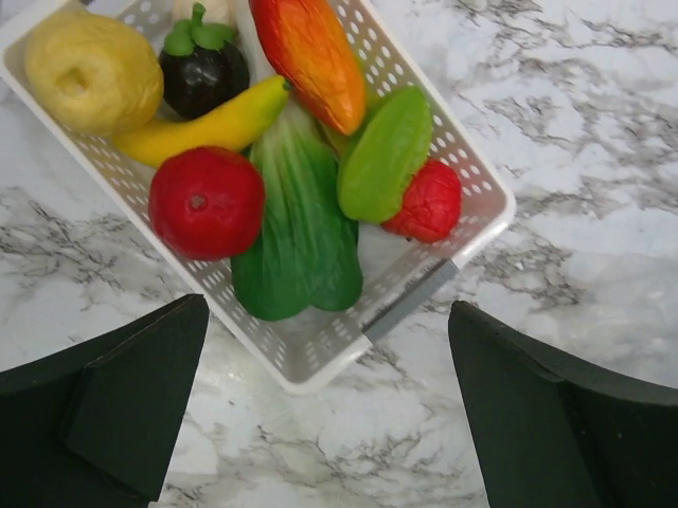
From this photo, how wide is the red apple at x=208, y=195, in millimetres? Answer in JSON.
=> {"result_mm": 68}
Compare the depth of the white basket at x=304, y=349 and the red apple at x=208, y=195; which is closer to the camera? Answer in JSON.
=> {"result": "red apple"}
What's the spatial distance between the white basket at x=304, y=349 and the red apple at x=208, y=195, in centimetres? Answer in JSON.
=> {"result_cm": 15.4}
